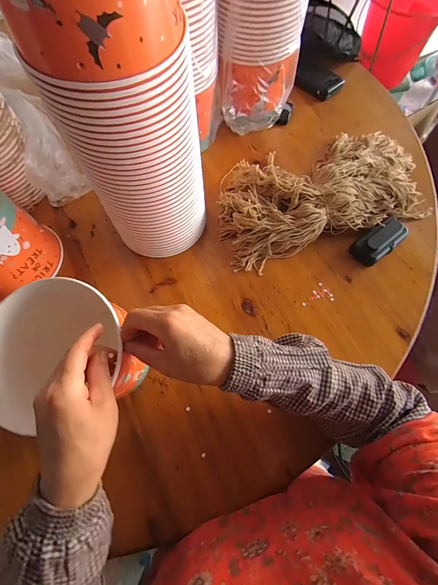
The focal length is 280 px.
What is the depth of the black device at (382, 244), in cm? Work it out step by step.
Edges: (355, 260), (401, 222)
Actual span ≈ 10.4 cm
Span in pixels = √((401 − 355)² + (260 − 222)²) = 60 px
Distance = focal length × actual span ÷ span in pixels = 280 × 10.4 ÷ 60 = 48.5 cm
